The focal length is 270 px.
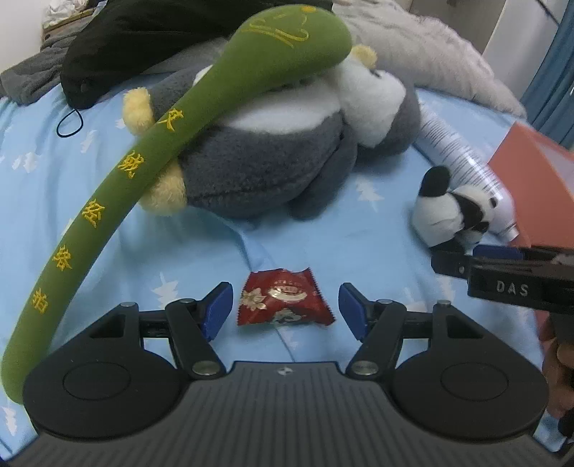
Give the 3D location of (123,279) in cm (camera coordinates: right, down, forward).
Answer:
(-12.6, 4.2, 17.8)

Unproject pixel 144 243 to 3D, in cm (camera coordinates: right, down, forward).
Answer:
(-11.8, 1.5, 20.1)

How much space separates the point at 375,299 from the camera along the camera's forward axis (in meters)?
0.207

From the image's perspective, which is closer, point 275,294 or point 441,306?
point 441,306

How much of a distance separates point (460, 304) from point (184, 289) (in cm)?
24.8

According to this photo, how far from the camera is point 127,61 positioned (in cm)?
28.9

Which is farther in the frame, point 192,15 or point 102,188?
point 192,15

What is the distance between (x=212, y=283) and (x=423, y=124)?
324 millimetres

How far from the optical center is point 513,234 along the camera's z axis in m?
0.243

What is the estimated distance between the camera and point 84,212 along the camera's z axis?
13.0 centimetres

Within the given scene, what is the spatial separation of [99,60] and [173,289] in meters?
0.351

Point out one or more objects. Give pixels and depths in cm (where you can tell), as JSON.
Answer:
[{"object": "grey penguin plush", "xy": [272, 158], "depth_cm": 18.3}, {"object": "blue bed sheet", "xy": [42, 172]}, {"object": "red snack packet", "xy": [283, 300], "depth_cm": 16.8}, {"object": "white spray bottle", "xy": [463, 162], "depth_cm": 27.6}, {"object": "pink box", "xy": [538, 183]}, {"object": "long green plush stick", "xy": [143, 162], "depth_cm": 14.2}]

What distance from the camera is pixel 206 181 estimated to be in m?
0.169

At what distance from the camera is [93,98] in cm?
29.8

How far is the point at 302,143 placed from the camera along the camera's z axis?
7.58 inches

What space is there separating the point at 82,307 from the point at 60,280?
48 millimetres

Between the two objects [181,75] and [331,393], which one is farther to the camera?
[181,75]

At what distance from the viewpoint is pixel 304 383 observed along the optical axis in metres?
0.054
